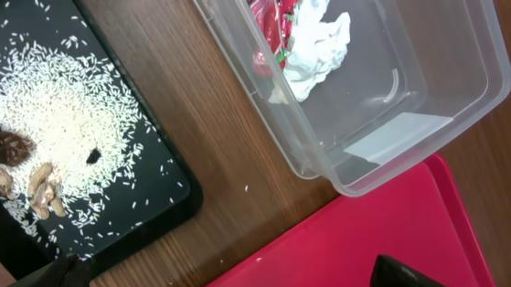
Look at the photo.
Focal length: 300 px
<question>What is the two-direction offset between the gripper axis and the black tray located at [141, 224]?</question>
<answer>94 mm to the left / 123 mm down</answer>
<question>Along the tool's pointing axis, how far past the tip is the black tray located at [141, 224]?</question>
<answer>185 mm</answer>
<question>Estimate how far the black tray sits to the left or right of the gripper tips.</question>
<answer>94 mm to the left</answer>
